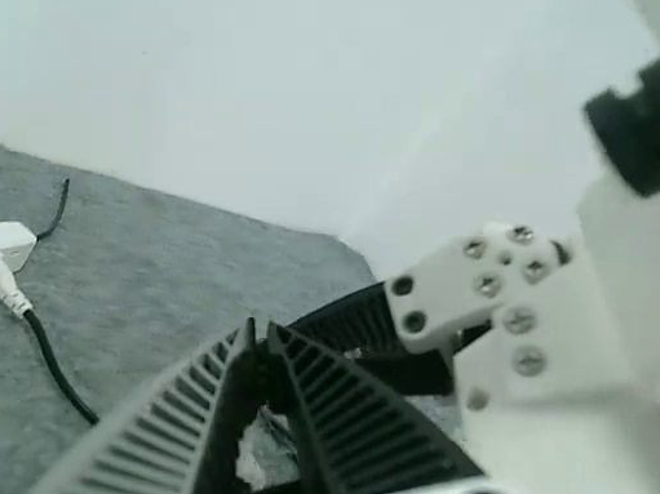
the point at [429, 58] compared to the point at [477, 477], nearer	point at [477, 477]
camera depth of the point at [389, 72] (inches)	22.5
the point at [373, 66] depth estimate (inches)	21.9
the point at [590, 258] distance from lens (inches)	4.3
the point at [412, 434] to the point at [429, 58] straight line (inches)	21.6
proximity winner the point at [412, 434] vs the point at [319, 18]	point at [412, 434]
